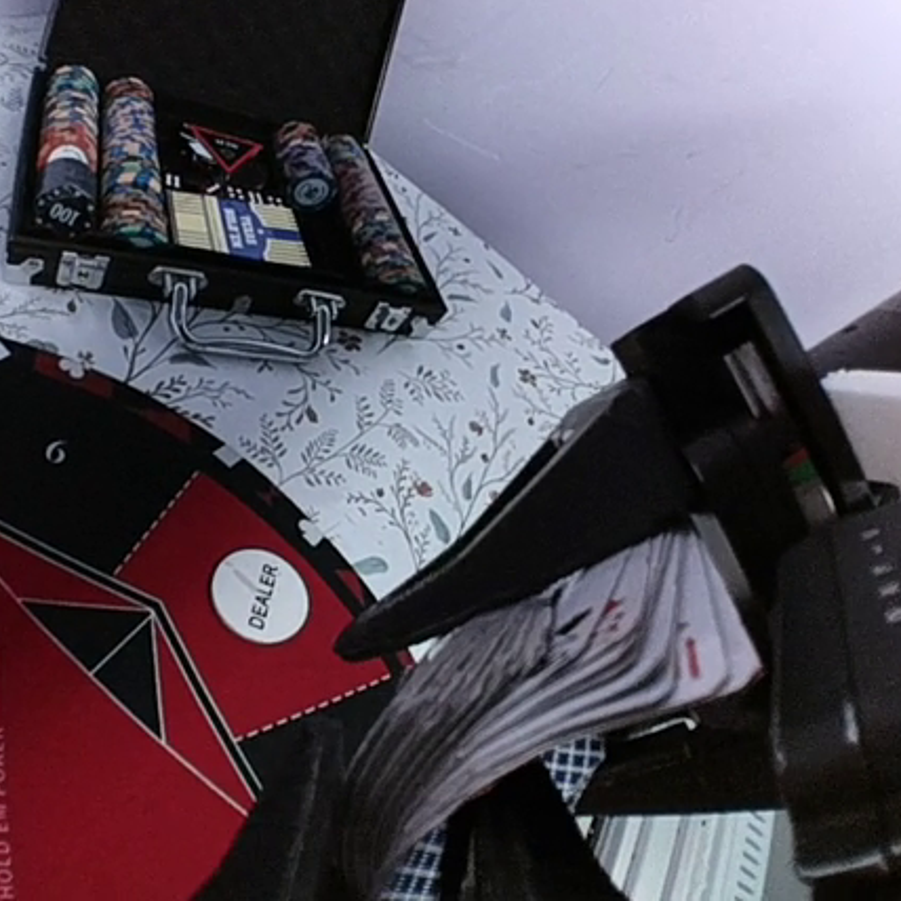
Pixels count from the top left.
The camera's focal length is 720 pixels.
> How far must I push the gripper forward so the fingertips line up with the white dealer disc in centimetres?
18 cm
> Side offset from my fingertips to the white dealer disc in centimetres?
left 7 cm
